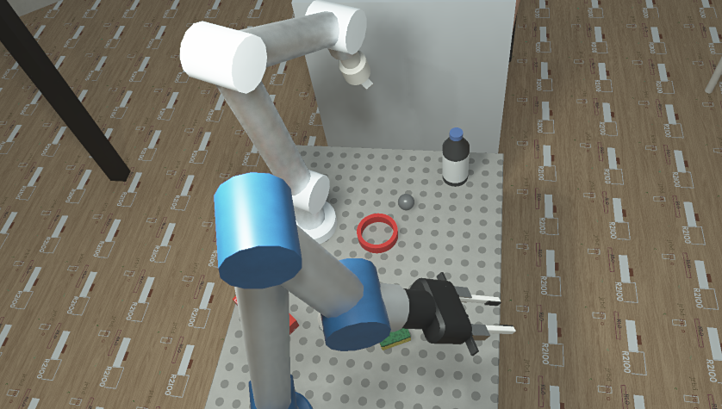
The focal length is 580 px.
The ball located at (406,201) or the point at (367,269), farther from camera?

ball located at (406,201)

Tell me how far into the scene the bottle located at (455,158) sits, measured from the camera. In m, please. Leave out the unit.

1.32

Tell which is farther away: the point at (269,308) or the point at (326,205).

point at (326,205)

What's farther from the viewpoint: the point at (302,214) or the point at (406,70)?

point at (406,70)

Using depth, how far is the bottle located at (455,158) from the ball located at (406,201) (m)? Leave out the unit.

0.15

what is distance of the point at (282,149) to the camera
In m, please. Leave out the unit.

1.08

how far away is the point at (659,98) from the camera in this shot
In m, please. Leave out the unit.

2.40

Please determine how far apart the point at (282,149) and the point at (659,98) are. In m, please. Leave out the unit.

1.95

